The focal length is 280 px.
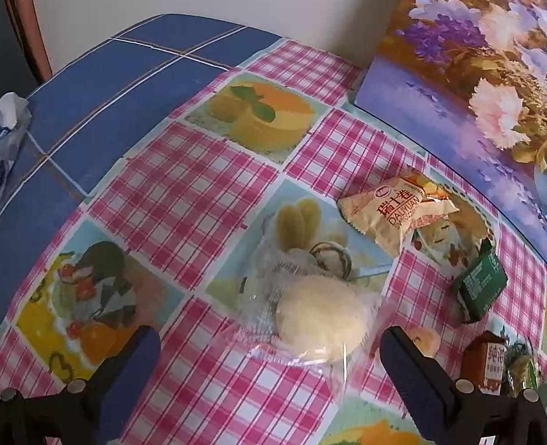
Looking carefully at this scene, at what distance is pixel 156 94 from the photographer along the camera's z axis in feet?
0.90

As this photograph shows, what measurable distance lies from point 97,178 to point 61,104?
0.591ft

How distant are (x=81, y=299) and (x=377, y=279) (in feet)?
0.76

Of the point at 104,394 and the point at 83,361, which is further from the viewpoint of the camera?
the point at 83,361

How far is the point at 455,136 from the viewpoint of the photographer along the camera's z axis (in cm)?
25.4

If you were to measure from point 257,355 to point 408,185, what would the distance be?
6.86 inches

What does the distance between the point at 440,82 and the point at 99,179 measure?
357 millimetres

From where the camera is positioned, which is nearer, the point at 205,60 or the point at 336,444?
the point at 336,444

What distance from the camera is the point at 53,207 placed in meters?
0.19

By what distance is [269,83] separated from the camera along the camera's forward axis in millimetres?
300

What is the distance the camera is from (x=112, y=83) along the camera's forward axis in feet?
0.93

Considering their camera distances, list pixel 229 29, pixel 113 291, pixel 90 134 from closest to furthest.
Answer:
1. pixel 113 291
2. pixel 90 134
3. pixel 229 29

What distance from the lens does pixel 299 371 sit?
0.536ft

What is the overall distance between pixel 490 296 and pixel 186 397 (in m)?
0.26

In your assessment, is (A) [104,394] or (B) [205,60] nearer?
(A) [104,394]

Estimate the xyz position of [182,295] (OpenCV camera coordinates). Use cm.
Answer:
(-6.3, 5.0, 17.7)

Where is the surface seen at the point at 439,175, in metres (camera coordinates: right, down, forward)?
(0.188, -0.058, 0.269)

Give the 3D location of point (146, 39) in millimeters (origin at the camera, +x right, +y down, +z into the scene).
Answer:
(-207, -316, 349)

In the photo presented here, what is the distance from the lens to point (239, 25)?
1.271 feet

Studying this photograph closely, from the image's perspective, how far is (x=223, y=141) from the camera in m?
0.25

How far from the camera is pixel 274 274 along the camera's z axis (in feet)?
0.55

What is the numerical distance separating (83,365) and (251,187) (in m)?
0.19

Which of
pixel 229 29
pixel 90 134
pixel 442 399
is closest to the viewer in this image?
pixel 442 399
